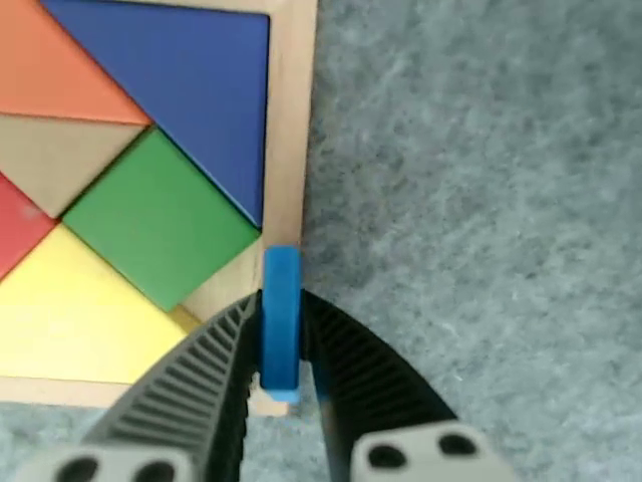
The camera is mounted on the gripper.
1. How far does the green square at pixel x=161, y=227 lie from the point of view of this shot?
11.3 centimeters
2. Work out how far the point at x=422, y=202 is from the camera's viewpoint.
11.5 centimeters
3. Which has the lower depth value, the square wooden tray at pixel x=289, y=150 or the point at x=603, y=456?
the square wooden tray at pixel x=289, y=150
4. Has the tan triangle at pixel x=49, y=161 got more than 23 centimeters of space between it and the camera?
no
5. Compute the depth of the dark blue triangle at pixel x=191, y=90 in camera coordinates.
9.9 centimeters
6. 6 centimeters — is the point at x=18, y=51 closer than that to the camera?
no
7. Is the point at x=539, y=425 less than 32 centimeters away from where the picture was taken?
yes
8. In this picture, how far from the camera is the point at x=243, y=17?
9.2 centimeters
